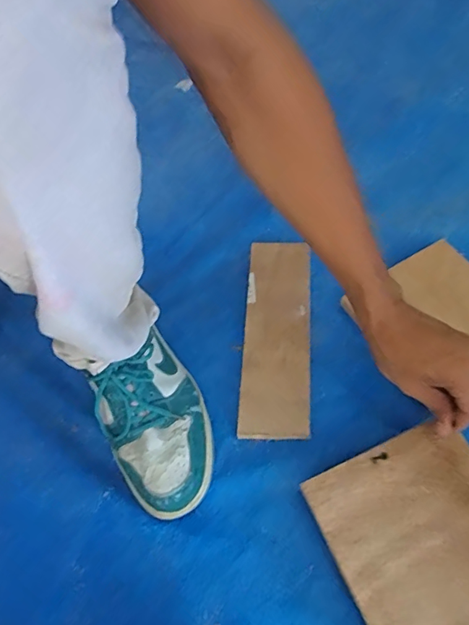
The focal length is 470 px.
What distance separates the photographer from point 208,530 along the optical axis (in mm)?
462

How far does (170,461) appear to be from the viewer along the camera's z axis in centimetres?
46.1

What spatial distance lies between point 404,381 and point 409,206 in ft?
1.324

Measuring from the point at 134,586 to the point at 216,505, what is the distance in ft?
0.348

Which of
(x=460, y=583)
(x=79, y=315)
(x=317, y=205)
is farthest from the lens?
(x=460, y=583)

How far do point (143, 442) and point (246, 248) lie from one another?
294 mm

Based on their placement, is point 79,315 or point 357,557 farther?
point 357,557

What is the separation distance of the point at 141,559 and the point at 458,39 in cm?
110.1

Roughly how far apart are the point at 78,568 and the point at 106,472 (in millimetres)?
93

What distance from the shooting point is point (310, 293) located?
0.589m

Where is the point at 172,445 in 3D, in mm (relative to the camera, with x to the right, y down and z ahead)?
(-63, 134, 471)

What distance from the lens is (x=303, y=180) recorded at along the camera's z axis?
1.129 ft

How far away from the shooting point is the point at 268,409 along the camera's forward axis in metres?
0.511

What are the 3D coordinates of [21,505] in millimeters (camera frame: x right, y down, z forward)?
(-230, 208, 503)

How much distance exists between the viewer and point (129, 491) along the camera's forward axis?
1.599 feet

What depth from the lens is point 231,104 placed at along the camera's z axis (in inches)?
12.76

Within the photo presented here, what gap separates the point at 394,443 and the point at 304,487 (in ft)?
0.321

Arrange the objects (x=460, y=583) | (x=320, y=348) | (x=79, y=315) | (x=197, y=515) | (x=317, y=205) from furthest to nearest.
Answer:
(x=320, y=348)
(x=197, y=515)
(x=460, y=583)
(x=317, y=205)
(x=79, y=315)

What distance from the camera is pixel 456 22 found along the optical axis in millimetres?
970

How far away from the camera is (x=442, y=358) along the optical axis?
1.290ft

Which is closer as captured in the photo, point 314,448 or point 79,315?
point 79,315

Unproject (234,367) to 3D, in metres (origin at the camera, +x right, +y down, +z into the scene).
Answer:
(0.000, 0.065, 0.555)
